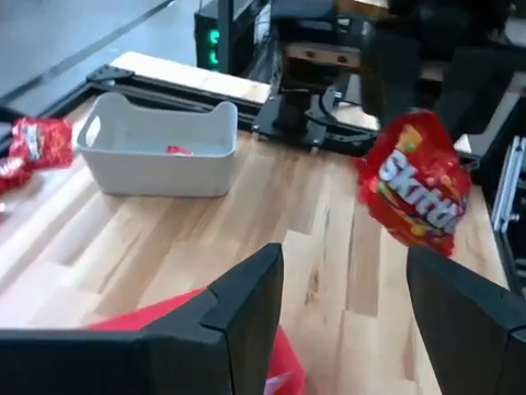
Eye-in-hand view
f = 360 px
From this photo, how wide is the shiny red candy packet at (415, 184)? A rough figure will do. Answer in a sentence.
The physical width of the shiny red candy packet at (415, 184) comes out to 5 centimeters.

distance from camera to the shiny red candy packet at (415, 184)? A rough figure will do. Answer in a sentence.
The shiny red candy packet at (415, 184) lies at roughly 14 centimeters from the camera.

